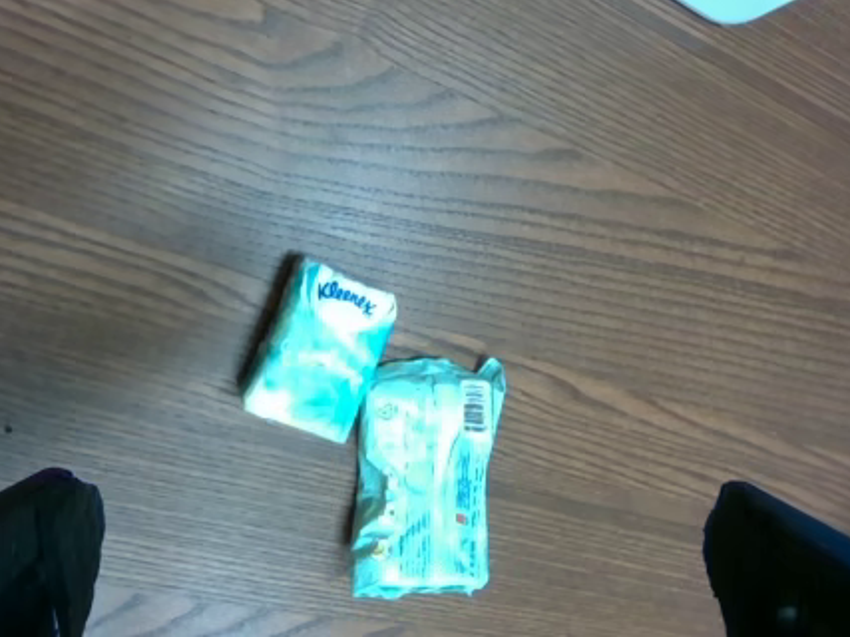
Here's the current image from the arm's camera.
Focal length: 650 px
Lining my fingers up with the packet at (430, 407) takes a sideways move of two centimetres to the right.
Lining my fingers up with the barcode at (476, 389) takes a sideways move of four centimetres to the right.
The approach depth from the fingertips to the barcode at (476, 389) is about twenty centimetres.
